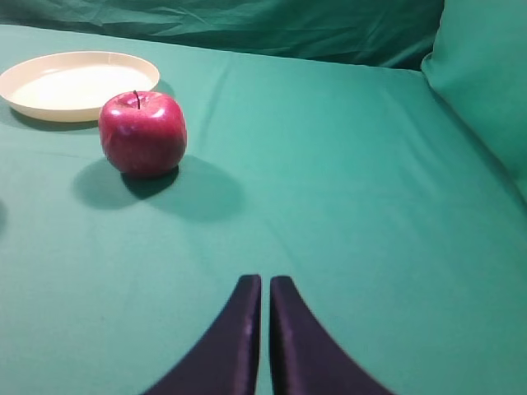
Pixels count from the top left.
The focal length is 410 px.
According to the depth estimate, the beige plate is 524 mm from the camera.
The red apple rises 69 mm from the work surface.
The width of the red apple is 72 mm.
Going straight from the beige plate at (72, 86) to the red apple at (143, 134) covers 249 mm.
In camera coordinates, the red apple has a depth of 340 mm.
